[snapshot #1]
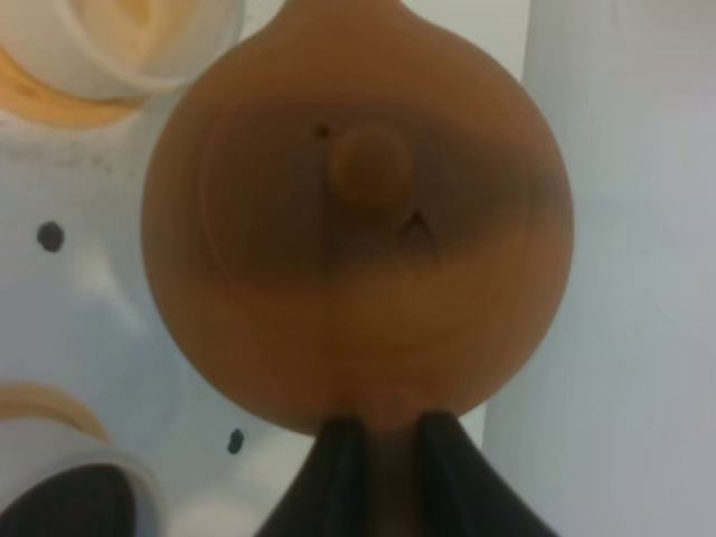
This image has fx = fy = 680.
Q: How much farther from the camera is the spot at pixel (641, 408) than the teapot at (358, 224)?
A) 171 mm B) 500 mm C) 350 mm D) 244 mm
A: D
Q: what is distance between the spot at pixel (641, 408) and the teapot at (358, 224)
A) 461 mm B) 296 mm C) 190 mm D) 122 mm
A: B
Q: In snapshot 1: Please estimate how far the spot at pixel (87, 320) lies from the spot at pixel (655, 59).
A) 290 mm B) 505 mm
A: A
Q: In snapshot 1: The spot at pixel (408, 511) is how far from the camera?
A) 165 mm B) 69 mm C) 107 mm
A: C
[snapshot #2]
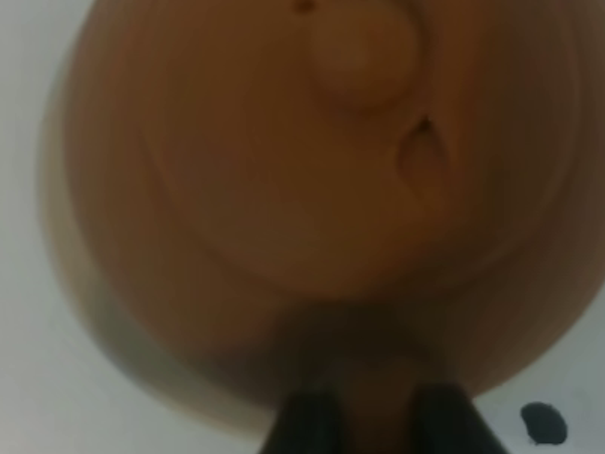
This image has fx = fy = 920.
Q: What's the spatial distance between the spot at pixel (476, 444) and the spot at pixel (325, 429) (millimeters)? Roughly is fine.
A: 17 mm
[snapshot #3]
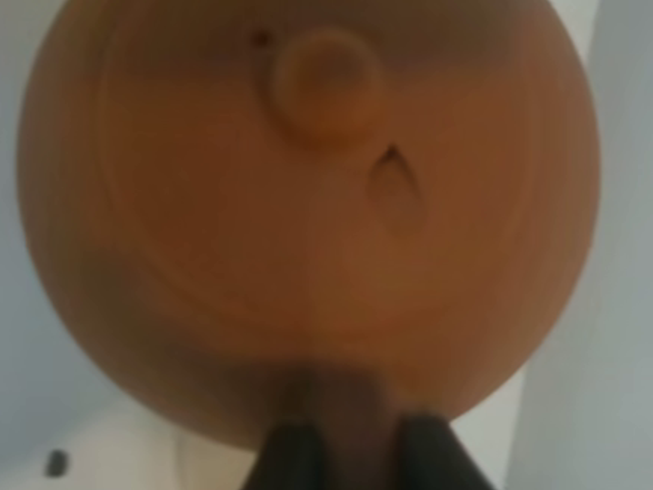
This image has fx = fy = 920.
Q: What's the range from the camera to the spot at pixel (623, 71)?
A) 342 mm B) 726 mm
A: A
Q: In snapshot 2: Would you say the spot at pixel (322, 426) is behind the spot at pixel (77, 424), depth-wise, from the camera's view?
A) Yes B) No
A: B
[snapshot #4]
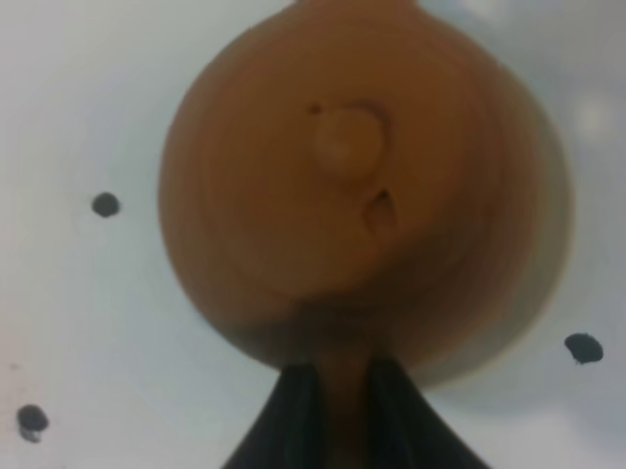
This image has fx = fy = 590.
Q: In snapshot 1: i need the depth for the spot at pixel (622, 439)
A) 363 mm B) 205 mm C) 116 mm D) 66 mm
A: A
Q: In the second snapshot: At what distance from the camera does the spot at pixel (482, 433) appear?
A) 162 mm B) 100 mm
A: B
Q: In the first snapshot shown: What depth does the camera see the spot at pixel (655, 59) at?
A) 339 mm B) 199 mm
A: A
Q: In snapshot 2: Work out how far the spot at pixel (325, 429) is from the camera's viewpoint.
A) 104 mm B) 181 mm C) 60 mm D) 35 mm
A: A
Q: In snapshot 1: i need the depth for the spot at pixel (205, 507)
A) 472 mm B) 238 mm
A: B
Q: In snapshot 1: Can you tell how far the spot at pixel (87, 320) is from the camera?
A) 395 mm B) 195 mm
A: B
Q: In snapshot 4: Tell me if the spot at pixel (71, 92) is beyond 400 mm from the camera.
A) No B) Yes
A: A
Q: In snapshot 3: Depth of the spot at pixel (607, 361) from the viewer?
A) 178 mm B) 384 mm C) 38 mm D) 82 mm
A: B
